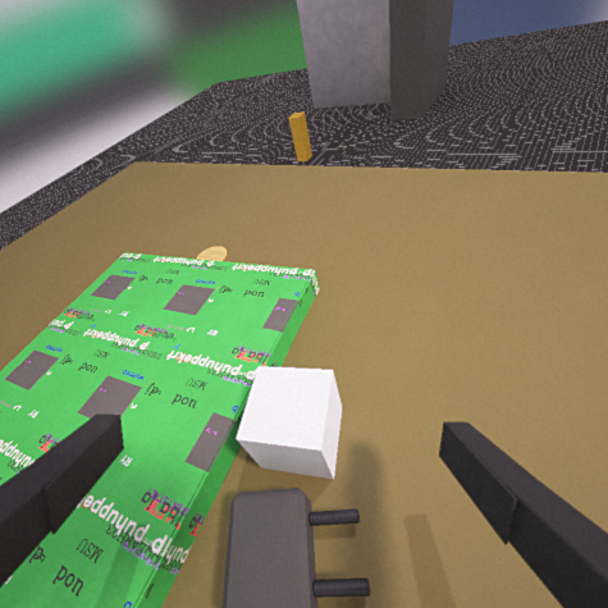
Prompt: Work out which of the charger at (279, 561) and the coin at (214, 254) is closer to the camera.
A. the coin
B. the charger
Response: B

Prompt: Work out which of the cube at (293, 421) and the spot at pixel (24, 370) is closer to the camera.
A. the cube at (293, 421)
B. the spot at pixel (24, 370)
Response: A

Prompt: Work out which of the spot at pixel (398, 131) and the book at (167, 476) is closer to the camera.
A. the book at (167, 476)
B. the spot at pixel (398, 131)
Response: A

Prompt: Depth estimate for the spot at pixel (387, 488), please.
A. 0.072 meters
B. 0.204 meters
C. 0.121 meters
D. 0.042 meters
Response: C

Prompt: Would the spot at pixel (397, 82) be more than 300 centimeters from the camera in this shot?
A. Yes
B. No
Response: B

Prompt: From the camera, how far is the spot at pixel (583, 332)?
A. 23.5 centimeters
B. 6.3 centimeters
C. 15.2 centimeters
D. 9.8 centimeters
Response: C

